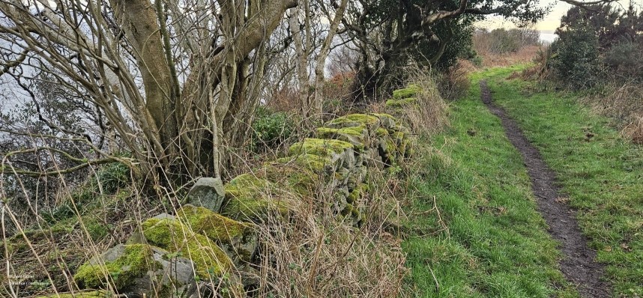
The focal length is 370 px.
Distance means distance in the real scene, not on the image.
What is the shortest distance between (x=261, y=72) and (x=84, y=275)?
307 cm

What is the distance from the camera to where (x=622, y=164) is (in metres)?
7.76

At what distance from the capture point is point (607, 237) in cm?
521

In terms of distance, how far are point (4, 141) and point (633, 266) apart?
12380 mm

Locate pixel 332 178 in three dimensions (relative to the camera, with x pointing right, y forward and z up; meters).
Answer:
(0.11, 3.66, -0.29)

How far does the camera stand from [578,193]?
22.0 ft

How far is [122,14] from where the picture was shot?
11.4 ft

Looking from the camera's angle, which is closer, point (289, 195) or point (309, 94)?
point (289, 195)

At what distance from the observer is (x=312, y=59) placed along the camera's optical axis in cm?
992

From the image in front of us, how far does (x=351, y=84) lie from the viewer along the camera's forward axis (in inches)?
497

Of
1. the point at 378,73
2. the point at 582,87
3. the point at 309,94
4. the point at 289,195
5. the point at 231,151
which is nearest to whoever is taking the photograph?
the point at 289,195

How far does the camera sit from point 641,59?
14672mm

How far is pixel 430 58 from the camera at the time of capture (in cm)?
1452

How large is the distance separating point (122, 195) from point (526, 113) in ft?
44.3

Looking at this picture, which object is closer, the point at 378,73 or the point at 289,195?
the point at 289,195

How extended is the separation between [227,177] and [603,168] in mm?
7638

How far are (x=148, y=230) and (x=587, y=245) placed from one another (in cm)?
558

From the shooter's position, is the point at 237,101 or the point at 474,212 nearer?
the point at 237,101

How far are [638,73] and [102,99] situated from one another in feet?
60.1

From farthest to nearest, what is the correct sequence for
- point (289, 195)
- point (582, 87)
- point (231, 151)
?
point (582, 87), point (231, 151), point (289, 195)

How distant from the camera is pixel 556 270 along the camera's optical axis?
4.40m

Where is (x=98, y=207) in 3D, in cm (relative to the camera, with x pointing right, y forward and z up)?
(-266, 445, -69)

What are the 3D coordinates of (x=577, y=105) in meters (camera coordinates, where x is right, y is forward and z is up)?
(9.10, 13.26, 1.56)
